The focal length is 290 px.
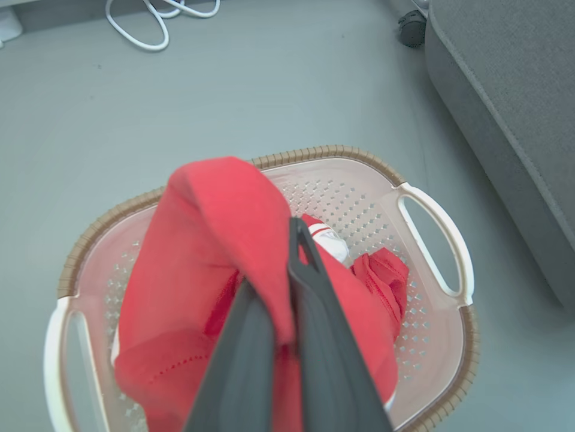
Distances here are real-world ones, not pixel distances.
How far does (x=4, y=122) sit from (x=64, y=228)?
0.205 m

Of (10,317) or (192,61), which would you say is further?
(192,61)

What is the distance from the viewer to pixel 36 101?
437mm

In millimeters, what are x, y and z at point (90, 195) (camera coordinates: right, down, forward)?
(-270, -28, 401)

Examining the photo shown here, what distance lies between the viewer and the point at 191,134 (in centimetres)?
45.2

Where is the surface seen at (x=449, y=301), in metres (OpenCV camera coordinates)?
(0.140, 0.074, 0.249)

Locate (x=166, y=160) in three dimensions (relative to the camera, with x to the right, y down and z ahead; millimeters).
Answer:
(-177, -82, 432)

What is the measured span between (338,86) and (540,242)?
1.272 feet

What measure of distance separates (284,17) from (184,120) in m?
0.310

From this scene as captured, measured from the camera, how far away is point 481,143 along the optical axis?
392 mm

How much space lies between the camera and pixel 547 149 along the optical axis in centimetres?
30.6

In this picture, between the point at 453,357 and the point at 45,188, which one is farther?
the point at 45,188

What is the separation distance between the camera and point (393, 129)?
502 mm

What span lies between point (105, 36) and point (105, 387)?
0.554 m

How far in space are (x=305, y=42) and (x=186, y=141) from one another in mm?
308

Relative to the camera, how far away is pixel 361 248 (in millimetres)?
339

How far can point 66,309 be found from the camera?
7.91 inches

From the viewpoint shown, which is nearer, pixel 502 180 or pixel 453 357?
pixel 453 357

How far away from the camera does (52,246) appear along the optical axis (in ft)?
1.224

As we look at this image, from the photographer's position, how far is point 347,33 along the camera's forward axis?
22.51 inches

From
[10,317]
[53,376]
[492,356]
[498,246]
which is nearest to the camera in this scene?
[53,376]

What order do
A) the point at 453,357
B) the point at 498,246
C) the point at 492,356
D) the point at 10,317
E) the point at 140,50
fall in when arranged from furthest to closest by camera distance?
the point at 140,50
the point at 498,246
the point at 492,356
the point at 10,317
the point at 453,357

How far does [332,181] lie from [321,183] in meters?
0.012
